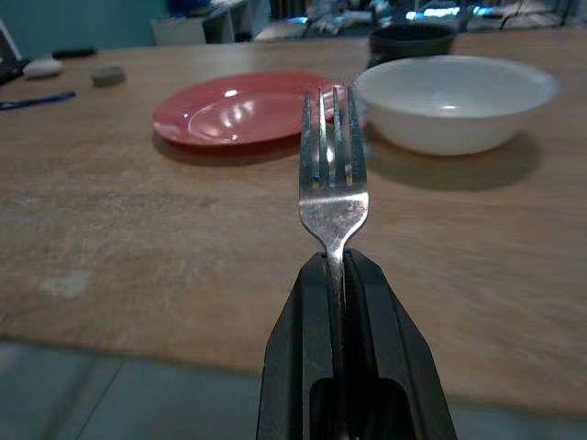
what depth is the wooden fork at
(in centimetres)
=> I can't see the wooden fork here.
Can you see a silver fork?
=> Yes
